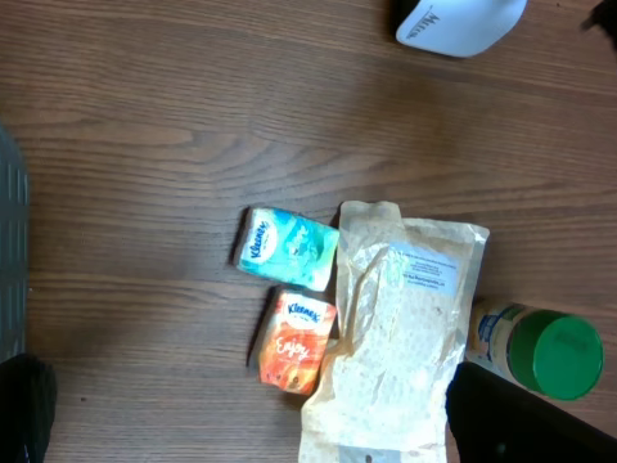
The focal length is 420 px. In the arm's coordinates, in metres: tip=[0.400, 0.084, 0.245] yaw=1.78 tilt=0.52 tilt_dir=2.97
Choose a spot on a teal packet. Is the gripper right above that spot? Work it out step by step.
Teal packet: at (287, 246)
Where the gripper would land: (182, 279)
Gap right in the image ≈ 0.079 m
Gap up in the image ≈ 0.028 m
Image right, in the arm's axes = (cos(yaw), sin(yaw)) = (cos(1.78), sin(1.78)) = (-0.208, 0.978)
Image up, in the arm's axes = (-sin(yaw), cos(yaw)) = (-0.978, -0.208)
Move = gap right × image right + gap up × image up = 0.079 × (-0.208, 0.978) + 0.028 × (-0.978, -0.208) = (-0.044, 0.071) m
Target = tip + move = (0.400, 0.084) + (-0.044, 0.071) = (0.356, 0.155) m
Distance to move = √((-0.044)² + 0.071²) = 0.084 m
Lined up (within 0.02 m)? 0.084 ≥ 0.02, so no
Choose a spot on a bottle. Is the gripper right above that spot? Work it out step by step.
Bottle: at (535, 345)
Where the gripper would land: (182, 279)
Gap right in the image ≈ 0.260 m
Gap up in the image ≈ -0.044 m
Image right, in the arm's axes = (cos(yaw), sin(yaw)) = (cos(1.78), sin(1.78)) = (-0.208, 0.978)
Image up, in the arm's axes = (-sin(yaw), cos(yaw)) = (-0.978, -0.208)
Move = gap right × image right + gap up × image up = 0.260 × (-0.208, 0.978) + (-0.044) × (-0.978, -0.208) = (-0.011, 0.263) m
Target = tip + move = (0.400, 0.084) + (-0.011, 0.263) = (0.389, 0.347) m
Distance to move = √((-0.011)² + 0.263²) = 0.263 m
Lined up (within 0.02 m)? 0.263 ≥ 0.02, so no
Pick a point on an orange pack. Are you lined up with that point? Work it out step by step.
Orange pack: at (289, 347)
Where the gripper would land: (182, 279)
Gap right in the image ≈ 0.084 m
Gap up in the image ≈ -0.053 m
Image right, in the arm's axes = (cos(yaw), sin(yaw)) = (cos(1.78), sin(1.78)) = (-0.208, 0.978)
Image up, in the arm's axes = (-sin(yaw), cos(yaw)) = (-0.978, -0.208)
Move = gap right × image right + gap up × image up = 0.084 × (-0.208, 0.978) + (-0.053) × (-0.978, -0.208) = (0.034, 0.093) m
Target = tip + move = (0.400, 0.084) + (0.034, 0.093) = (0.434, 0.177) m
Distance to move = √(0.034² + 0.093²) = 0.099 m
Lined up (within 0.02 m)? 0.099 ≥ 0.02, so no
